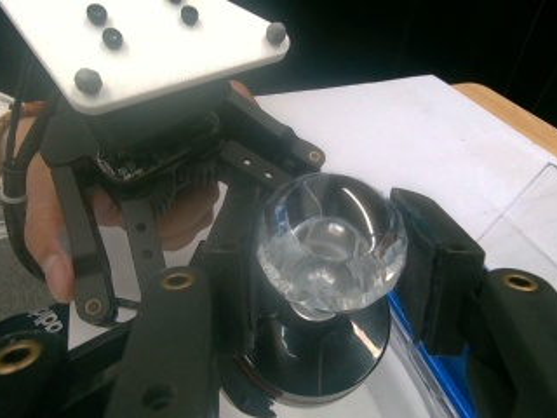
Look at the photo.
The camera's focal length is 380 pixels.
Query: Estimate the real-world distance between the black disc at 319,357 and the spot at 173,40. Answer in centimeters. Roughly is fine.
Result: 9
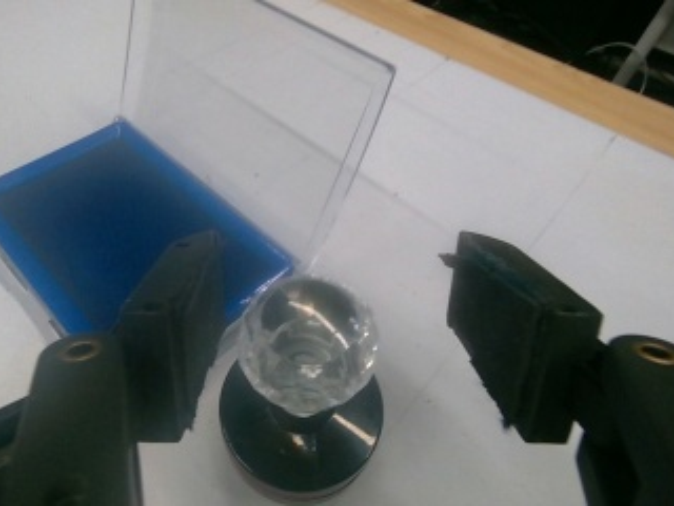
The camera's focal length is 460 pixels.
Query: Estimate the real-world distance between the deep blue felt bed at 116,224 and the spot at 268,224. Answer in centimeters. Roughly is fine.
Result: 7
